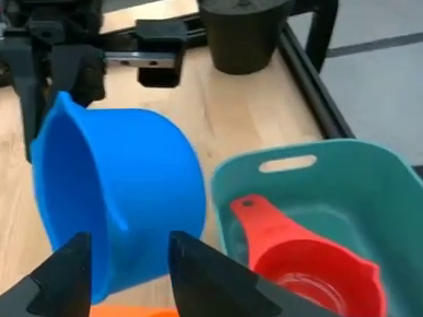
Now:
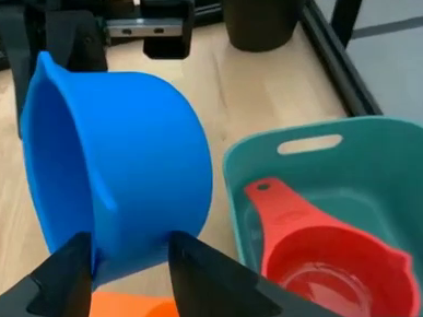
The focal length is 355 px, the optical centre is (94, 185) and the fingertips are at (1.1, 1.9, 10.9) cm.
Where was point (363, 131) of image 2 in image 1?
[336, 153]
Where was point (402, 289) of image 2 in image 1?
[372, 296]
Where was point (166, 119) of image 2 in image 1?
[166, 150]
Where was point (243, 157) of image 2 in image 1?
[228, 176]
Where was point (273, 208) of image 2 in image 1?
[257, 223]
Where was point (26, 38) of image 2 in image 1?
[32, 67]
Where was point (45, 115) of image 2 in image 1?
[59, 144]
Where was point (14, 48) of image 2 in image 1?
[21, 76]
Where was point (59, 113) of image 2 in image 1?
[72, 143]
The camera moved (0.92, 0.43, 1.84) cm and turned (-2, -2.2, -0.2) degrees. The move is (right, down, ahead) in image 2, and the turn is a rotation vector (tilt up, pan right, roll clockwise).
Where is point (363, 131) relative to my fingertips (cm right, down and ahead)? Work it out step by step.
Same point in image 1: (336, 153)
Lens distortion: small
Without the rotation = (336, 153) rotated by (2, 2.2, 0.2) degrees = (358, 140)
Parallax in y = 140 - 131 = 9 px, too small to triangulate
Depth by eye ~ 27.1 cm
Right of the camera ~ 20.9 cm
Down from the camera ~ -4.2 cm
From the fingertips = (right, down, depth) - fingertips = (20.9, -4.2, 27.1) - (1.1, 1.9, 10.9) = (19.8, -6.1, 16.2) cm
Is that point where the fingertips would close? no
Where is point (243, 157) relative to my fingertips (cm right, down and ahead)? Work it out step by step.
Same point in image 1: (228, 176)
Lens distortion: small
Without the rotation = (228, 176) rotated by (2, 2.2, 0.2) degrees = (244, 164)
Parallax in y = 164 - 157 = 7 px, too small to triangulate
Depth by eye ~ 28.8 cm
Right of the camera = (x - centre x) * depth / focal length = (243 - 94) * 28.8 / 355 = 12.1 cm
Down from the camera = (y - centre y) * depth / focal length = (157 - 185) * 28.8 / 355 = -2.3 cm
From the fingertips = (right, down, depth) - fingertips = (12.1, -2.3, 28.8) - (1.1, 1.9, 10.9) = (11.0, -4.2, 17.9) cm
Is that point where the fingertips would close? no
